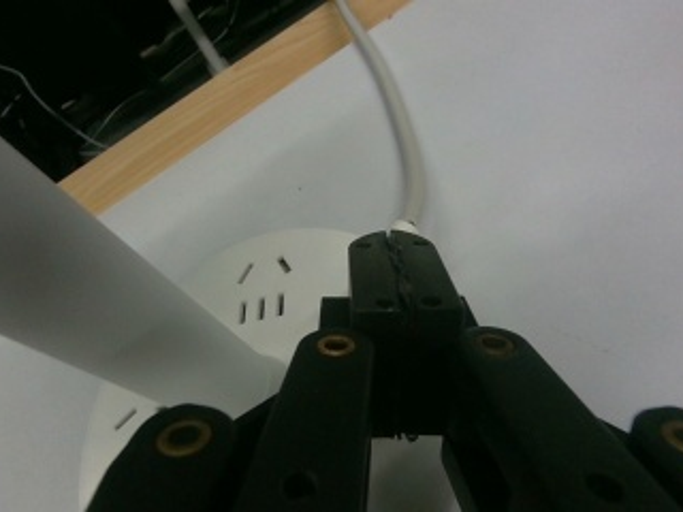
Prompt: The surface at x=312, y=333 or the surface at x=227, y=286: which one is farther away from the camera? Tell me briefly.
Response: Probably the surface at x=227, y=286.

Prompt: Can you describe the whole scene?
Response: A robot gripper reaches over a pale tabletop with a wood-coloured edge, and a thick cable runs from the table's edge to the gripper's tips. Beside the gripper is a round white base with socket slots and a thick white post rising from it. Past the table's edge is a dark area with some thin cables.

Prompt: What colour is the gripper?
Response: The gripper is black.

Prompt: Please identify which of the surface at x=498, y=353 and the surface at x=519, y=314 is nearest the camera. Tell me briefly.
Response: The surface at x=498, y=353.

Prompt: The slanting white stem at x=22, y=265 — depth? Answer in a sentence.
Response: It's 2.5 inches away.

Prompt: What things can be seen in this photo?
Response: Black gripper, cables, round base with sockets, white post, tabletop

